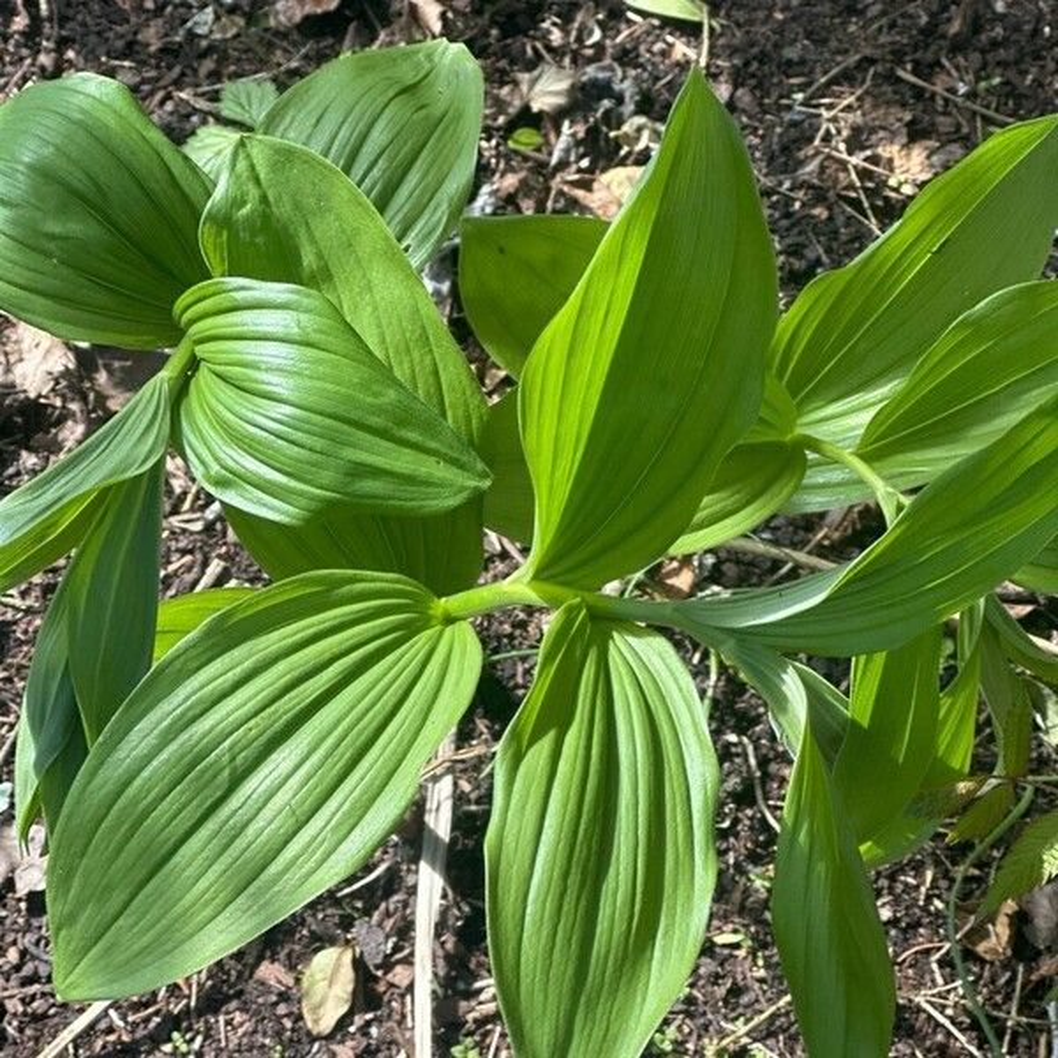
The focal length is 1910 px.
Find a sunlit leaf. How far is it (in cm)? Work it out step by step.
Pixel: (249, 776)
Endpoints: (55, 967), (432, 600)
Apparent size = sqrt((432 - 55)**2 + (967 - 600)**2) = 526 px
Actual size ~ 14.0 cm
Depth = focal length * actual size / apparent size = 1910 * 14.0 / 526 = 50.8 cm
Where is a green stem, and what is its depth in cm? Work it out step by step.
Pixel: (953, 924)
Endpoints: (988, 1048), (1030, 787)
Apparent size = sqrt((1030 - 988)**2 + (1048 - 787)**2) = 264 px
Actual size ~ 9.6 cm
Depth = focal length * actual size / apparent size = 1910 * 9.6 / 264 = 69.5 cm
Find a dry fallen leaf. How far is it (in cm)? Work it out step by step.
Pixel: (327, 990)
Endpoints: (316, 1035), (337, 947)
Apparent size = sqrt((337 - 316)**2 + (1035 - 947)**2) = 90 px
Actual size ~ 3.4 cm
Depth = focal length * actual size / apparent size = 1910 * 3.4 / 90 = 72.2 cm
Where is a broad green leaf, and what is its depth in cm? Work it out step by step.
Pixel: (651, 358)
Endpoints: (577, 584), (725, 111)
Apparent size = sqrt((725 - 577)**2 + (584 - 111)**2) = 496 px
Actual size ~ 13.5 cm
Depth = focal length * actual size / apparent size = 1910 * 13.5 / 496 = 52.0 cm
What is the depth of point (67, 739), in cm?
55.2
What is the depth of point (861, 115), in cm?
82.9
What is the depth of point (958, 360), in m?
0.584
